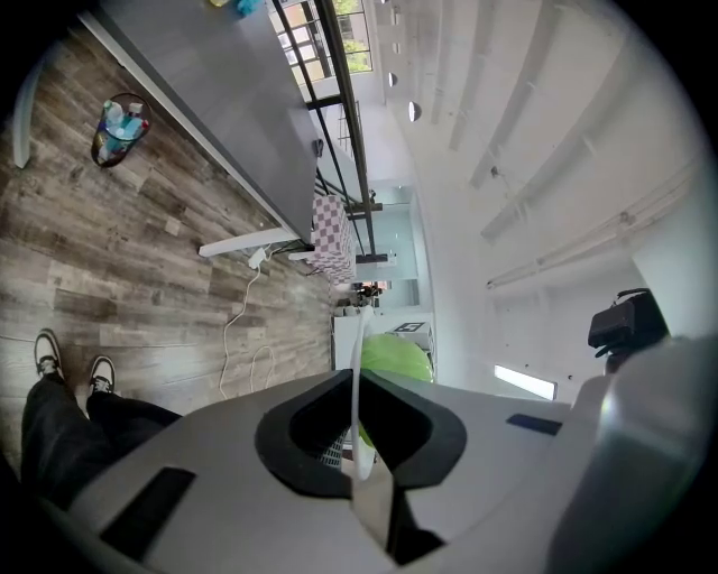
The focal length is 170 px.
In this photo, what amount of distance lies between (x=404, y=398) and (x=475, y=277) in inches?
137.86

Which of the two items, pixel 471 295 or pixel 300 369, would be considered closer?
pixel 300 369

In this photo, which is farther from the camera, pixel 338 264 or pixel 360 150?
pixel 338 264

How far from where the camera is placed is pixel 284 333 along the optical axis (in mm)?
1542

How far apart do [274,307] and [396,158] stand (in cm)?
377.2

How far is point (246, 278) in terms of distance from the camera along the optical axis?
1.111 m

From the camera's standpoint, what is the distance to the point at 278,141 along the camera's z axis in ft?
1.490

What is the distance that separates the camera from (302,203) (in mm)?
674

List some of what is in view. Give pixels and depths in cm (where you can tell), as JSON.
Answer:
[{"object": "long grey table", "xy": [213, 101]}, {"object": "small waste basket", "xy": [118, 118]}, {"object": "plate", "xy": [357, 370], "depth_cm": 9.6}, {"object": "cabbage", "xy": [397, 358]}]

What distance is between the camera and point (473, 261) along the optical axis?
2.828m

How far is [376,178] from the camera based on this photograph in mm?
3172

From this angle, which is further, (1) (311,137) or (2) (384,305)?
(2) (384,305)

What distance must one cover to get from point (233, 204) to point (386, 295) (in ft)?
9.885

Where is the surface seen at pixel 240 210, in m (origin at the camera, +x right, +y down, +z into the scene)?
(-0.842, -0.555, 1.022)

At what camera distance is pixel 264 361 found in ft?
4.010

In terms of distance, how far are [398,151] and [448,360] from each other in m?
4.383

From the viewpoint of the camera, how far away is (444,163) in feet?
9.654

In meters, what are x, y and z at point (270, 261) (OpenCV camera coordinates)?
(-0.768, -0.225, 1.403)
